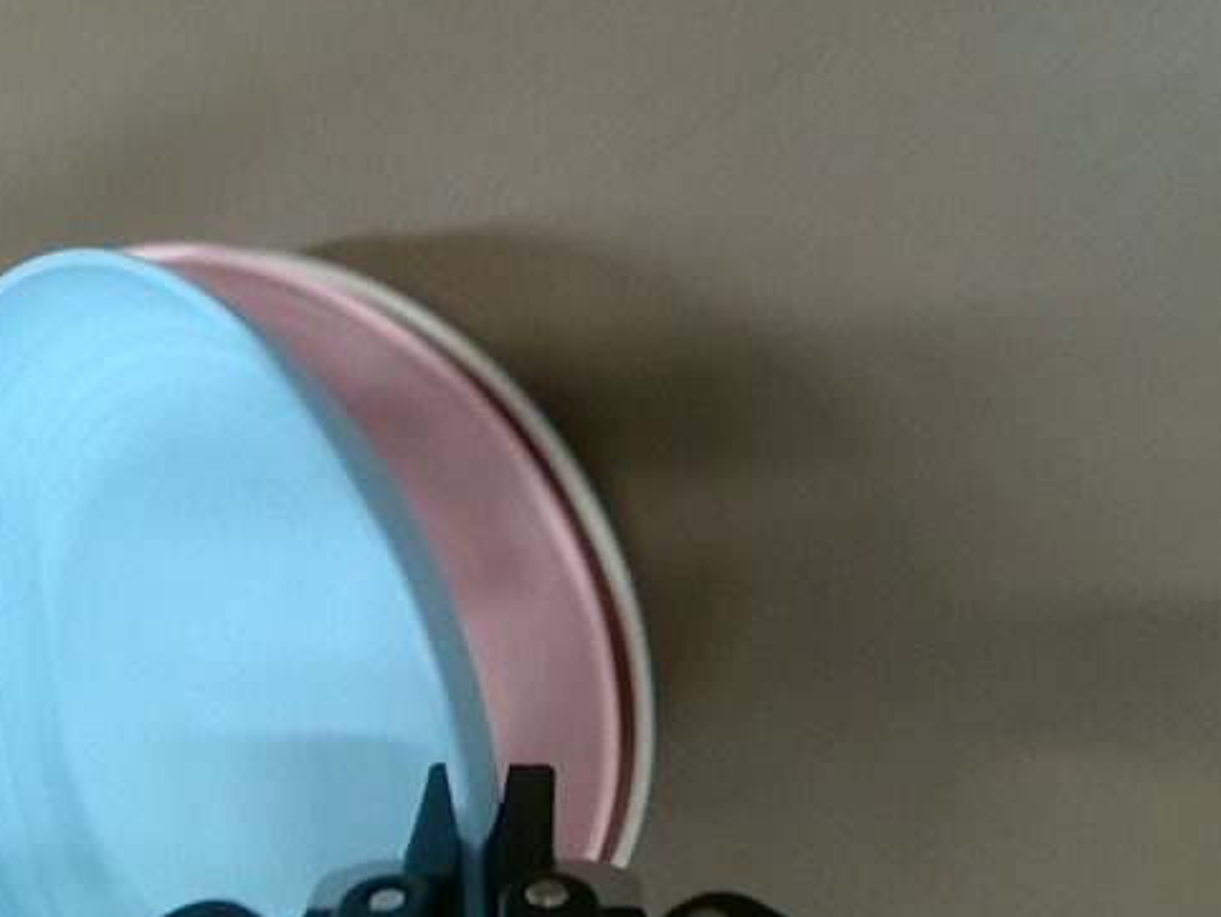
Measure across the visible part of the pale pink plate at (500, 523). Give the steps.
True span ~ 14.2 cm
Opposite edges: (282, 257), (647, 771)
Span in pixels = sqrt((647 - 282)**2 + (771 - 257)**2) = 630 px
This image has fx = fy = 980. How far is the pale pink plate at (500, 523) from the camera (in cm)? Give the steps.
Depth = focal length * true span / span in pixels = 980 * 14.2 / 630 = 22.1 cm
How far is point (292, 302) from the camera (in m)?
0.22
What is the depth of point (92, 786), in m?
0.23
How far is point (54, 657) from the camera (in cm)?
23.3
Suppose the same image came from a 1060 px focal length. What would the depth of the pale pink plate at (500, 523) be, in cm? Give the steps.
Depth = focal length * true span / span in pixels = 1060 * 14.2 / 630 = 23.9 cm
